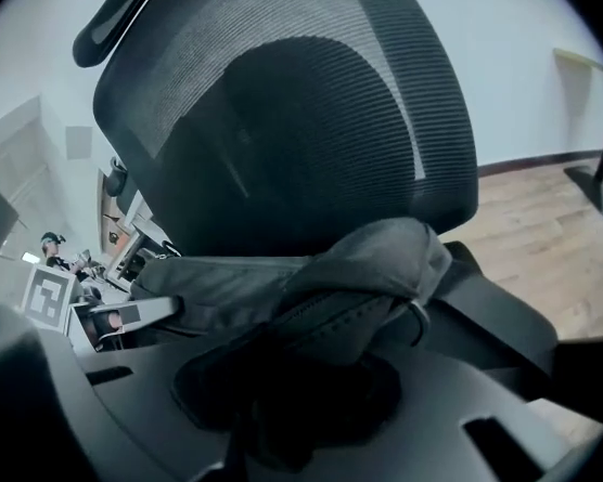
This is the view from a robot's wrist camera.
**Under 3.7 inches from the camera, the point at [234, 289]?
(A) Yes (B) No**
(B)

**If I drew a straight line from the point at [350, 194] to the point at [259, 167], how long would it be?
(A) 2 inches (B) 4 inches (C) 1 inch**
(B)

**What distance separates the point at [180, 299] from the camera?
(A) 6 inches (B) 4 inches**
(A)

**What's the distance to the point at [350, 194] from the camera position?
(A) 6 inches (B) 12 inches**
(A)

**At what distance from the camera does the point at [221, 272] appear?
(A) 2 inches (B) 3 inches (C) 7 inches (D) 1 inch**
(C)

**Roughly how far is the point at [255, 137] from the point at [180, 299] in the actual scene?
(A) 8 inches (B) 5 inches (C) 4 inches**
(A)

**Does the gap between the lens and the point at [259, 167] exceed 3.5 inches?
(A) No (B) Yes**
(B)

